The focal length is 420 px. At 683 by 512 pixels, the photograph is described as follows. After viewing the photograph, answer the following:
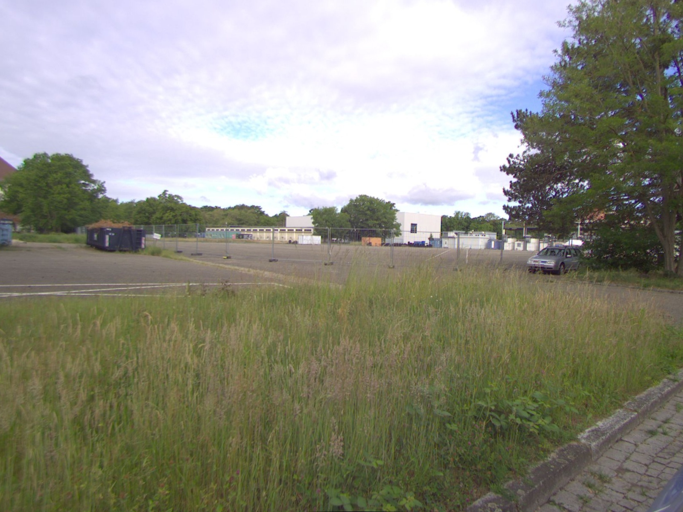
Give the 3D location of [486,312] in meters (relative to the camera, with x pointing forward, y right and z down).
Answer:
(5.53, 1.92, 0.72)

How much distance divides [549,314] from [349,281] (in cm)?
260

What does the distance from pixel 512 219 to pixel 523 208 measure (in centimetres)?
108

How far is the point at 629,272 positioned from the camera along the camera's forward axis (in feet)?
56.8

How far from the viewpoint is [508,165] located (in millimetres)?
26795

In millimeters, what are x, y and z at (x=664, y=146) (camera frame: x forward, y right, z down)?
(14644, 11560, -3777)

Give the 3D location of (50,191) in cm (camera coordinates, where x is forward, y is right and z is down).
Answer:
(6450, -4293, -916)

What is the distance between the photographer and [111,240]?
92.6 ft

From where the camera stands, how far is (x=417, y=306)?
18.5 feet

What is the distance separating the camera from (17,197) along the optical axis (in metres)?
63.1

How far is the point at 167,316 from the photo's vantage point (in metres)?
4.47

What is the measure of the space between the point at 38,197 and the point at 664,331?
250 ft

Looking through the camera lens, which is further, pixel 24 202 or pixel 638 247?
pixel 24 202

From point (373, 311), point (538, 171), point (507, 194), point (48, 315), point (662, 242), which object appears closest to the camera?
point (48, 315)

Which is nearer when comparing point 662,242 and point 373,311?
point 373,311

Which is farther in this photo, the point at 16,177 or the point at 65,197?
the point at 16,177

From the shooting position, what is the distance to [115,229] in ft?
92.8

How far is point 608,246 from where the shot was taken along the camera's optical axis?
62.0 ft

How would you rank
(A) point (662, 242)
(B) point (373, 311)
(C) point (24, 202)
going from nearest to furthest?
1. (B) point (373, 311)
2. (A) point (662, 242)
3. (C) point (24, 202)

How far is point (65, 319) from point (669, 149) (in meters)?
19.0

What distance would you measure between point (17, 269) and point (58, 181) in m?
63.8

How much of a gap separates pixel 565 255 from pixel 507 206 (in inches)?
225

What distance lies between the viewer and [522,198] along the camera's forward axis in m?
26.2
